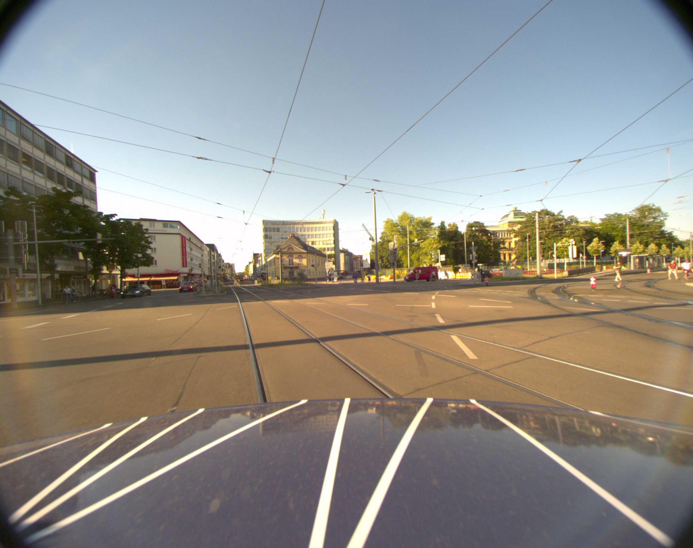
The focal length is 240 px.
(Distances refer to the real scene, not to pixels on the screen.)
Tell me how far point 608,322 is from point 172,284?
6765cm

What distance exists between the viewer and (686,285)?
1614 centimetres

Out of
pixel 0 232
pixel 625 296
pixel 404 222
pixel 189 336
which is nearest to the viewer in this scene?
pixel 189 336

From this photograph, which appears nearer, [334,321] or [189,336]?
[189,336]

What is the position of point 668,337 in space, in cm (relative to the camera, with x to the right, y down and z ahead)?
(721, 136, 547)

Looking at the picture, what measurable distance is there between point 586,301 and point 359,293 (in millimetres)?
13513

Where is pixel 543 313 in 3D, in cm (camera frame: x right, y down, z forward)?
(706, 133, 880)

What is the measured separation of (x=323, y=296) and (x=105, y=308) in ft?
47.0

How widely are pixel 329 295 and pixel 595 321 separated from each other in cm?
1458

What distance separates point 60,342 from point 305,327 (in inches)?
269

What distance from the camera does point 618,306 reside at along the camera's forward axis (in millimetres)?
9579

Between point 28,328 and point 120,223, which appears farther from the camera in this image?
point 120,223

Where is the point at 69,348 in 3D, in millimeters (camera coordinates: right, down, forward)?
(-7179, 1837, 6272)

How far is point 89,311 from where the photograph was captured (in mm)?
15091

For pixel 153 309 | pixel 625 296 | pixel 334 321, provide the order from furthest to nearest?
pixel 153 309, pixel 625 296, pixel 334 321

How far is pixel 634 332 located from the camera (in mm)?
5958

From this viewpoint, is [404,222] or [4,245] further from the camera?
[404,222]

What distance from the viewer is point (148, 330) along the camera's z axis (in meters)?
8.21

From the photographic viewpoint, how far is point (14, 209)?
71.9 feet

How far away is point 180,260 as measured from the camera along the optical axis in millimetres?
58053

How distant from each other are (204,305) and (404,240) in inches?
2631

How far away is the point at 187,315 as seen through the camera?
37.6 feet

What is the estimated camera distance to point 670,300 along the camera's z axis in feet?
35.2
